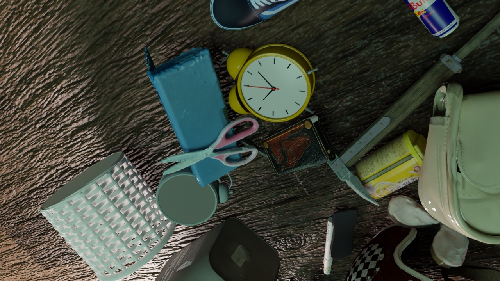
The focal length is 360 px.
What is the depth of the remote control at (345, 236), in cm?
66.3
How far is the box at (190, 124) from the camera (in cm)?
58.9
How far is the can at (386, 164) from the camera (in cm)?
53.2
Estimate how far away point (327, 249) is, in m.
0.689
